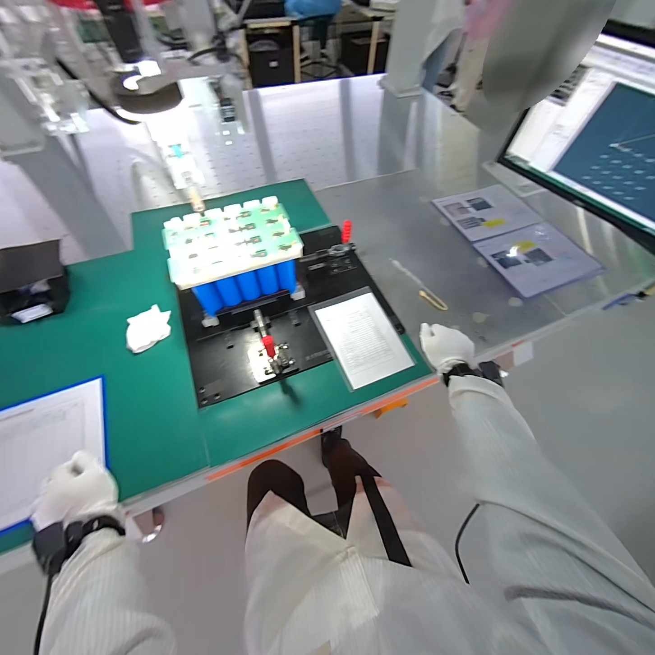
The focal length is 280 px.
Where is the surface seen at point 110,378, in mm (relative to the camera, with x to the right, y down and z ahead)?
(-595, 140, 759)

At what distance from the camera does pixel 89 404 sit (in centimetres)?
54.0

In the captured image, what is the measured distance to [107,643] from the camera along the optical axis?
0.25 m

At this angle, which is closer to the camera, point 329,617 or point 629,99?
point 329,617

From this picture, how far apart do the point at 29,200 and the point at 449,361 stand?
1.56 m

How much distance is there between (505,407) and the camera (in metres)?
0.43

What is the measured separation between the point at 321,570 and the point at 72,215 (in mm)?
1593

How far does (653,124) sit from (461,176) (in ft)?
3.03

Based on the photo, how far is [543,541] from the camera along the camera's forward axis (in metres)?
0.26

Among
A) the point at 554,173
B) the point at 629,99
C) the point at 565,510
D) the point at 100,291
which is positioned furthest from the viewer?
the point at 100,291

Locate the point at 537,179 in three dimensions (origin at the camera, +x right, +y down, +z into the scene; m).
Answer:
(0.525, -0.371, 0.692)

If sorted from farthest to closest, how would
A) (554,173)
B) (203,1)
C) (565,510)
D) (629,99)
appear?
(554,173) → (629,99) → (203,1) → (565,510)

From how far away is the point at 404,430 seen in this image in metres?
1.20

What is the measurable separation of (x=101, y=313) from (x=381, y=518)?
84.2 cm

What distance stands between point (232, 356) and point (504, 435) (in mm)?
506

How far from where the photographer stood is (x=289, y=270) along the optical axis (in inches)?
23.56

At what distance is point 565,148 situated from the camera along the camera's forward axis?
2.027ft

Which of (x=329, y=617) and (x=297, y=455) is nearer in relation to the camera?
(x=329, y=617)

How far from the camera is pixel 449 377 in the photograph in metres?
0.53

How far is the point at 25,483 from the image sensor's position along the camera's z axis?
0.48 m

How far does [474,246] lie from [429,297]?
0.26 metres

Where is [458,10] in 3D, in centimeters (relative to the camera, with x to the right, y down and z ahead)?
(50.8, -123.0, 107.2)

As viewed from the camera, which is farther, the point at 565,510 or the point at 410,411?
the point at 410,411
